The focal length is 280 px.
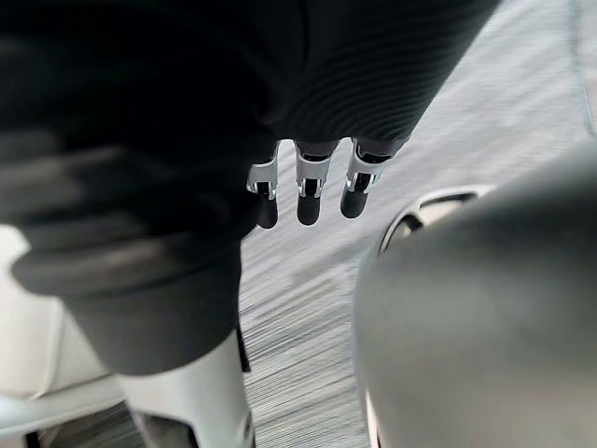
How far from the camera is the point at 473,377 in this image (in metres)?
0.15

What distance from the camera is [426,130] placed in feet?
1.81

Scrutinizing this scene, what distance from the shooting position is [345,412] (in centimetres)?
53.2

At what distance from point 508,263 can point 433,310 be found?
68mm

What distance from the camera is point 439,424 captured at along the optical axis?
0.16 meters

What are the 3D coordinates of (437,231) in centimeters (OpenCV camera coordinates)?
(8.3, -0.2, 16.0)

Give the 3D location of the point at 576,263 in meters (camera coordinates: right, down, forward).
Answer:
(0.124, 0.013, 0.120)

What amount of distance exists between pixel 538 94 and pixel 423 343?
0.56 metres

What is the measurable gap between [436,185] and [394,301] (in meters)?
0.45

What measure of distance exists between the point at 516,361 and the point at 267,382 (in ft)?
1.81

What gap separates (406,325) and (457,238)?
0.245ft

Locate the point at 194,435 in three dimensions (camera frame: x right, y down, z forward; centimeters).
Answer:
(-1.8, 3.8, 5.3)

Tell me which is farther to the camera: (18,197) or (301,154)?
(301,154)

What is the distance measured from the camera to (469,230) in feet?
0.49

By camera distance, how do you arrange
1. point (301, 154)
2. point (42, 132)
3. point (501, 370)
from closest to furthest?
point (42, 132) < point (301, 154) < point (501, 370)

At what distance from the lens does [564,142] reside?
458 millimetres

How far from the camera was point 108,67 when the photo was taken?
3.4cm

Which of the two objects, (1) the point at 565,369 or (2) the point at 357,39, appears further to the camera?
(1) the point at 565,369

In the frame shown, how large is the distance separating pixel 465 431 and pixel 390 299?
0.259ft

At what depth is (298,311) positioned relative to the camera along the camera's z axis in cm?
60.2

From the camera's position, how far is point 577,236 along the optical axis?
4.81 inches

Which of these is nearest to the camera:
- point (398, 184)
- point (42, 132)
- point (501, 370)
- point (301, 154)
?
point (42, 132)

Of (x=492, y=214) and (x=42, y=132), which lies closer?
(x=42, y=132)
